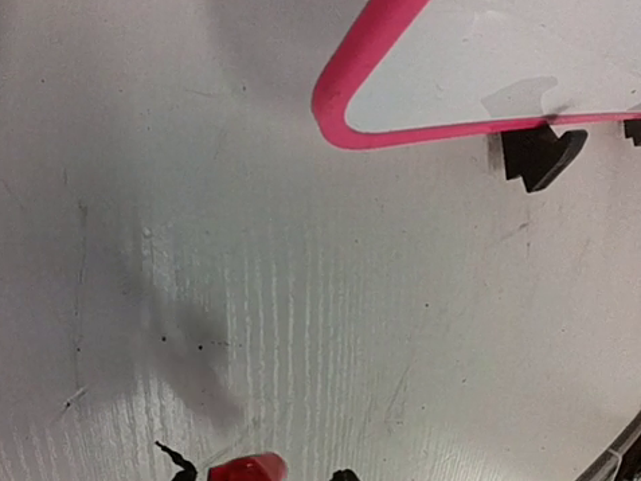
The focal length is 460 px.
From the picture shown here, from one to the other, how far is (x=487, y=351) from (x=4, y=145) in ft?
0.656

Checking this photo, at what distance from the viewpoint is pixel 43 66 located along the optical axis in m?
0.086

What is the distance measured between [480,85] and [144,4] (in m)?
0.083

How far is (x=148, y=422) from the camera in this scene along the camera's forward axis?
114mm

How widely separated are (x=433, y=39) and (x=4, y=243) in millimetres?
100

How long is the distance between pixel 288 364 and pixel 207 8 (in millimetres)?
105

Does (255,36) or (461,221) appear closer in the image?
(255,36)

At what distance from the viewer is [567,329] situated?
0.247m

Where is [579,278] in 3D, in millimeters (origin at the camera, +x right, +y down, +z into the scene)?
(156, 22, 245)

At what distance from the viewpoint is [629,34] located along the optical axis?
0.327 feet

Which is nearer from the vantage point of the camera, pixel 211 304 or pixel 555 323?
pixel 211 304

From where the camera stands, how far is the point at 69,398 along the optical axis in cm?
10.1

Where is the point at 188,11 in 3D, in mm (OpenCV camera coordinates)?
(-32, -58, 102)

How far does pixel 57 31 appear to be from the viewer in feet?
0.281

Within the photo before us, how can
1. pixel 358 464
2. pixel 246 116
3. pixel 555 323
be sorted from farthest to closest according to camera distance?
pixel 555 323, pixel 358 464, pixel 246 116

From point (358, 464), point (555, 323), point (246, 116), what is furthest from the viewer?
point (555, 323)

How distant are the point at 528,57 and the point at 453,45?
3.1 cm

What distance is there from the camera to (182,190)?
11.0cm

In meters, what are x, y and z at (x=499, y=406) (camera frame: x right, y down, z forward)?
(0.095, 0.085, 0.216)

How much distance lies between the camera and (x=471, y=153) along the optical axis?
16.8cm

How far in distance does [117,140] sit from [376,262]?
0.291 feet

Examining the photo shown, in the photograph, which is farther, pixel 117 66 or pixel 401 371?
pixel 401 371

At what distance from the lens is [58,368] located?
3.87 inches
